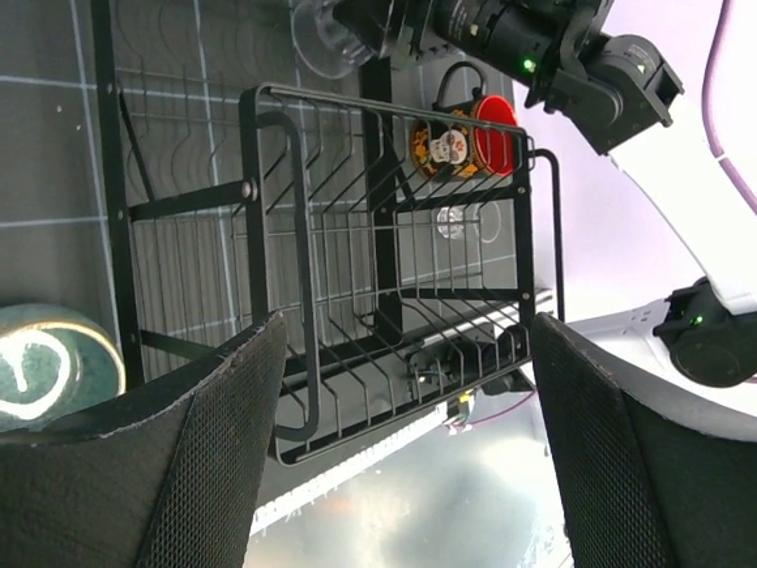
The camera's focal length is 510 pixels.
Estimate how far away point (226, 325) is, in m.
0.507
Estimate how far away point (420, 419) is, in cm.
71.3
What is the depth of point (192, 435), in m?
0.082
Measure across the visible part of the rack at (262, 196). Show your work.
Real size: about 34.5 cm
Edges: (109, 208), (529, 177)
Apparent size = sqrt((529 - 109)^2 + (208 - 177)^2) = 421 px
